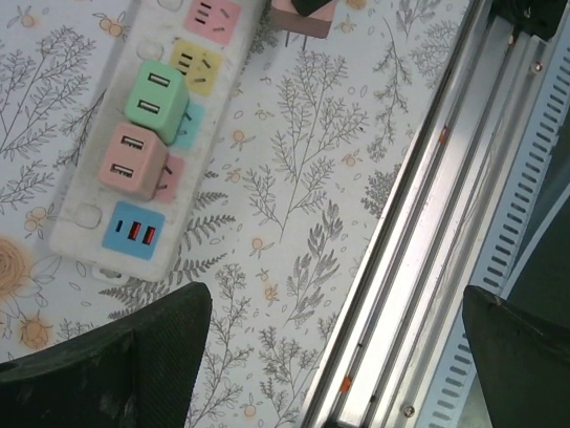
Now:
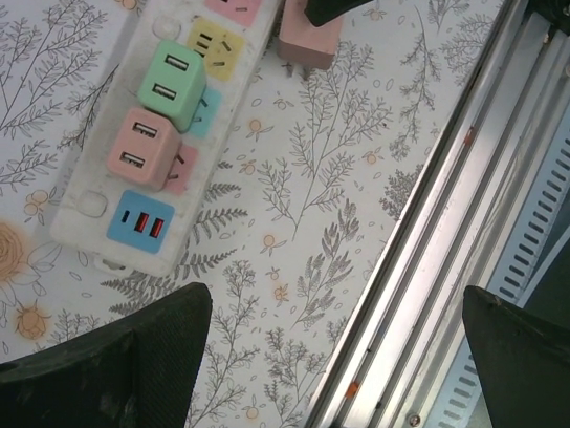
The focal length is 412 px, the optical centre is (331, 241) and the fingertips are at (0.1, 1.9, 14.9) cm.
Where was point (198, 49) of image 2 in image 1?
[180, 68]
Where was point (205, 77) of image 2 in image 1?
[188, 92]
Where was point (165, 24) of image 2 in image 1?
[148, 47]
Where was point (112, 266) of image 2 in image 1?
[109, 274]
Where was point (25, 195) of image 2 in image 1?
[25, 213]
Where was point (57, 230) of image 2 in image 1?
[55, 242]
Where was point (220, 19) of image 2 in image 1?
[199, 39]
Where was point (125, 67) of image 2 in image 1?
[113, 88]
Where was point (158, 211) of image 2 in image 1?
[150, 219]
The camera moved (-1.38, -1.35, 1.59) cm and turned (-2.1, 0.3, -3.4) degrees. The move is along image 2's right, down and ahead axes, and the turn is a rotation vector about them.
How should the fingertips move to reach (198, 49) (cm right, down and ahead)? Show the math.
Same point in image 1: (180, 68)
Lens distortion: small
With the camera's turn undone = (180, 68) rotated by (2.1, -0.3, 3.4) degrees = (186, 41)
Disparity in x = 186 - 198 = -12 px
Pixels from centre = 186 - 331 = -145 px
Depth = (focal length * move right - pixels from centre * move ahead) / disparity = (412 * (-1.38) - (-145) * 1.59) / (-12) = (-568.56 - (-230.55)) / (-12) = -338.01 / (-12) = 28.2 cm
Right of the camera = (x - centre x) * depth / focal length = (198 - 331) * 28.2 / 412 = -9.1 cm
Down from the camera = (y - centre y) * depth / focal length = (49 - 241) * 28.2 / 412 = -13.1 cm
Offset = (right, down, depth) - fingertips = (-9.1, -13.1, 28.2) - (0.1, 1.9, 14.9) = (-9.2, -15.0, 13.3) cm
If I closed now, would that point be between the fingertips? no
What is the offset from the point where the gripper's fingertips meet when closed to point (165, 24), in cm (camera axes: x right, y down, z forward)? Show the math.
Same point in image 1: (148, 47)
Lens distortion: small
With the camera's turn undone = (148, 47) rotated by (2.1, -0.3, 3.4) degrees = (154, 17)
Disparity in x = 154 - 165 = -11 px
Pixels from centre = 154 - 331 = -177 px
Depth = (focal length * move right - pixels from centre * move ahead) / disparity = (412 * (-1.38) - (-177) * 1.59) / (-11) = (-568.56 - (-281.43)) / (-11) = -287.13 / (-11) = 26.1 cm
Right of the camera: about -10.7 cm
Down from the camera: about -13.8 cm
Offset = (right, down, depth) - fingertips = (-10.7, -13.8, 26.1) - (0.1, 1.9, 14.9) = (-10.8, -15.7, 11.2) cm
If I closed now, would that point be between the fingertips? no
